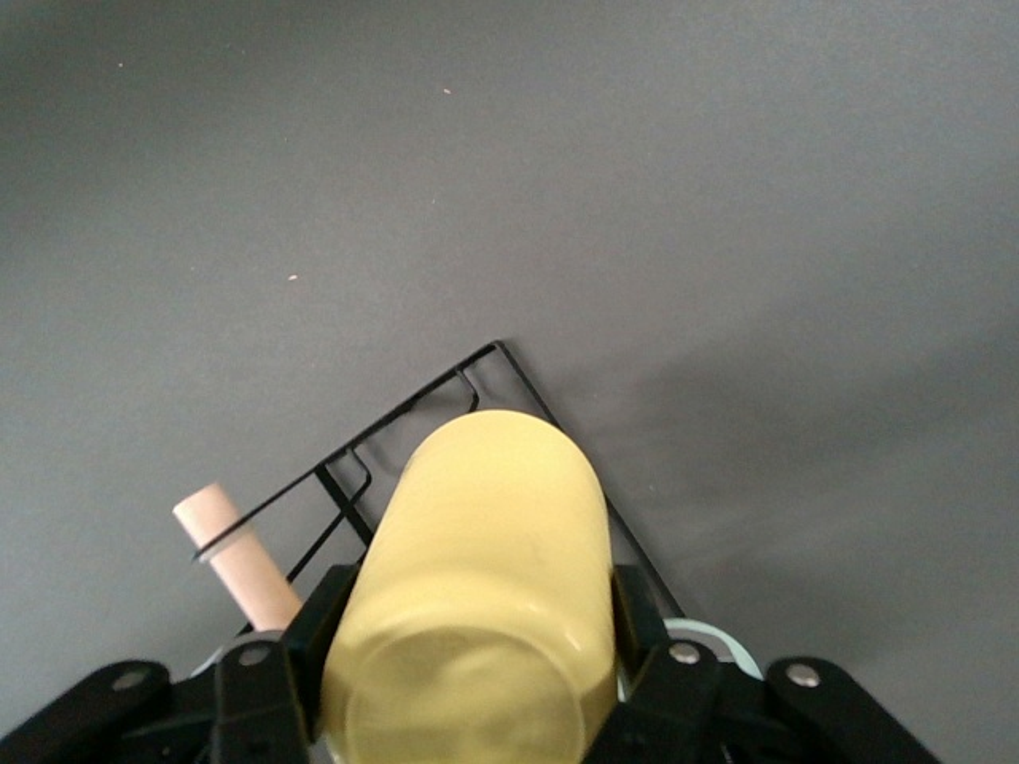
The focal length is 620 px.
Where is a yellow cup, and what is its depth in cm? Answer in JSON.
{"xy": [470, 591], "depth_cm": 11.4}
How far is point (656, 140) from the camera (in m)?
0.307
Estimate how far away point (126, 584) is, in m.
0.396
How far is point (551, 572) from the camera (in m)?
0.124
